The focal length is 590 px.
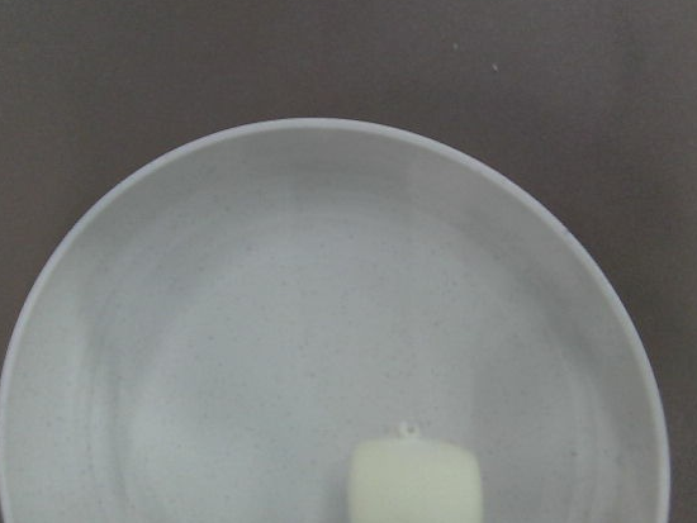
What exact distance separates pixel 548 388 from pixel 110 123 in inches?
6.84

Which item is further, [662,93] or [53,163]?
[53,163]

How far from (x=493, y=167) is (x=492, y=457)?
0.306ft

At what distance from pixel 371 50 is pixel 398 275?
0.249 ft

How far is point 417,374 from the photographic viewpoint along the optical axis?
191 millimetres

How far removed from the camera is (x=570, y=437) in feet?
0.58

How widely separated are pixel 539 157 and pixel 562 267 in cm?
4.0

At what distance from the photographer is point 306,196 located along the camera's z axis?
19.2 cm

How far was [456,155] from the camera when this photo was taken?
168 mm

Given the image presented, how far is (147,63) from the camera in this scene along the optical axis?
207 millimetres

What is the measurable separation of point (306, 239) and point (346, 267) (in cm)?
1.6

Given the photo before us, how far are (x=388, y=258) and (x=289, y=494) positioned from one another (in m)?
0.09

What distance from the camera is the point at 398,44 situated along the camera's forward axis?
19.3 cm

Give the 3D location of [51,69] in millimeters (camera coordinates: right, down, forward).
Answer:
(-108, -70, 214)

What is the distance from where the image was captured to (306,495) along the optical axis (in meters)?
0.20

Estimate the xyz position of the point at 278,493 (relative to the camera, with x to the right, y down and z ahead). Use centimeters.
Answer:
(-2.4, 7.8, 19.9)

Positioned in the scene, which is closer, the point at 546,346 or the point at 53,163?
the point at 546,346

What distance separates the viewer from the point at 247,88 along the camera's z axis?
7.94 inches

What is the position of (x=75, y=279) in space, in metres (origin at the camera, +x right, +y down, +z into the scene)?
(-0.089, 0.006, 0.192)

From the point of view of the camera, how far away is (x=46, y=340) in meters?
0.19

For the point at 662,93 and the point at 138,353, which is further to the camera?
the point at 138,353
